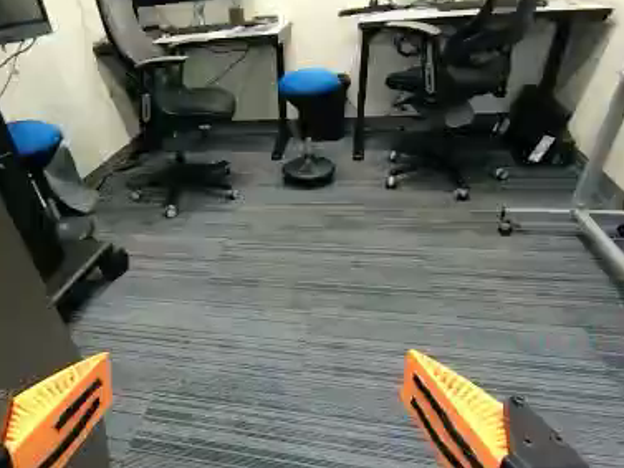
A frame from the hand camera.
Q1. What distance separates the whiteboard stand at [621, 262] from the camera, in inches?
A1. 62.1 in

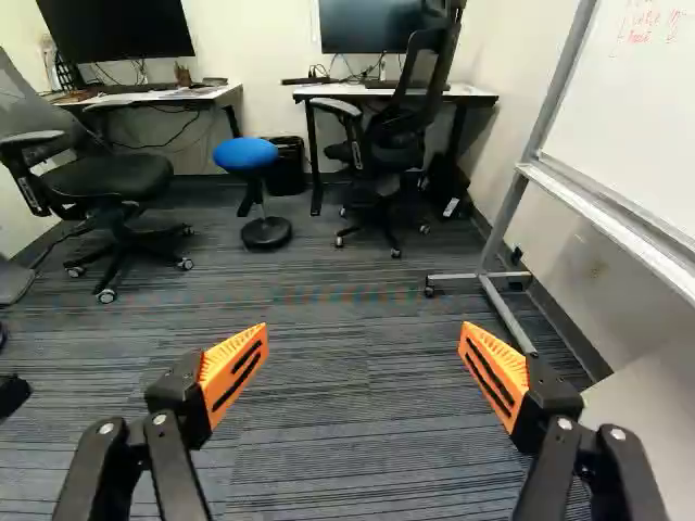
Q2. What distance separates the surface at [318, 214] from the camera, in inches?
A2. 77.6 in

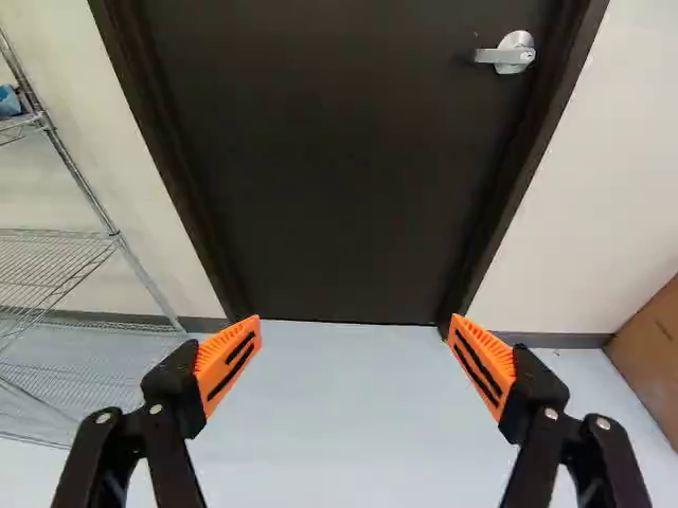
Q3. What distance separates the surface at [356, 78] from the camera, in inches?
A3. 24.1 in

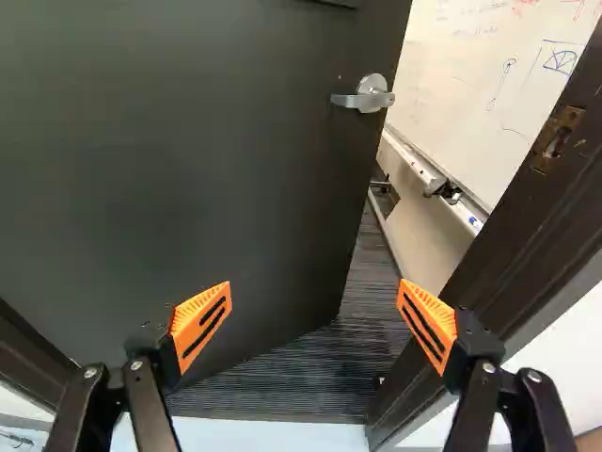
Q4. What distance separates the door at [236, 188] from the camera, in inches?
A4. 21.0 in

